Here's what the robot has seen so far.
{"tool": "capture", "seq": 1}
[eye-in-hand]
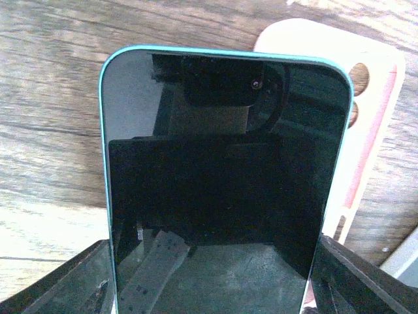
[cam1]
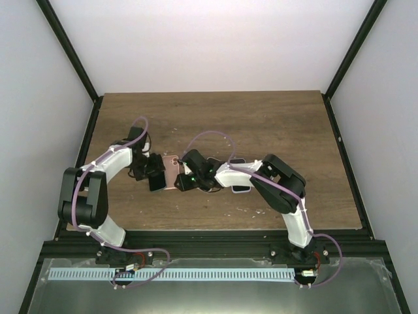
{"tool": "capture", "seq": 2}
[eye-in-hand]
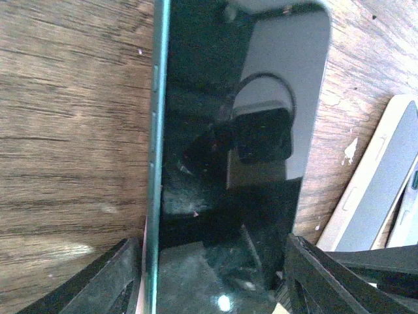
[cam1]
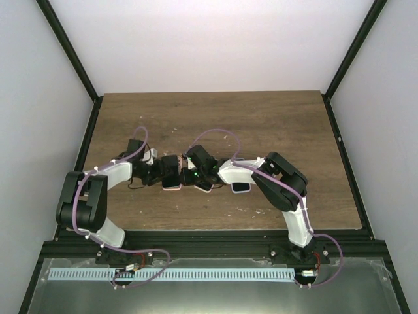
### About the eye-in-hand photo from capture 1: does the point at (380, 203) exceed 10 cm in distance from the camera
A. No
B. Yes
B. Yes

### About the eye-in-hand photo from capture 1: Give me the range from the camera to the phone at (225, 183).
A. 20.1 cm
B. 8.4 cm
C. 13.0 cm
B. 8.4 cm

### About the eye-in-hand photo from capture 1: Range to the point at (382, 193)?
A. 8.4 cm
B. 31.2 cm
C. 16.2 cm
C. 16.2 cm

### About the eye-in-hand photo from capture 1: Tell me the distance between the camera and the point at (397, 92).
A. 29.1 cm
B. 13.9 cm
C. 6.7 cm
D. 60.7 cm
B. 13.9 cm

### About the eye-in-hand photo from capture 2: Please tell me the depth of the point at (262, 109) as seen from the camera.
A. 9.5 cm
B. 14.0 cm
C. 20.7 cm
A. 9.5 cm

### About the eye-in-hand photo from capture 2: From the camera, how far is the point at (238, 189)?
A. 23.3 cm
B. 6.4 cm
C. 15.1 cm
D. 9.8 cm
D. 9.8 cm

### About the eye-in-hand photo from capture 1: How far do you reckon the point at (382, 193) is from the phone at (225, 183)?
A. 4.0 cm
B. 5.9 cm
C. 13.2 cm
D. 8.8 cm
C. 13.2 cm

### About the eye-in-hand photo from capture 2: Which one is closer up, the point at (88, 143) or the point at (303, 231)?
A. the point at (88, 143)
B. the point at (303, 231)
A. the point at (88, 143)

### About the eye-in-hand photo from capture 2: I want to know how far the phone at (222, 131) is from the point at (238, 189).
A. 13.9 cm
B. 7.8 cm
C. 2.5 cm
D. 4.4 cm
C. 2.5 cm

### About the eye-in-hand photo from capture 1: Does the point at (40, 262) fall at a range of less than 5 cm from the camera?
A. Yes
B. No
B. No

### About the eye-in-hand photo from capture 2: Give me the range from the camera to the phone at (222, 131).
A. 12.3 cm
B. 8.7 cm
B. 8.7 cm

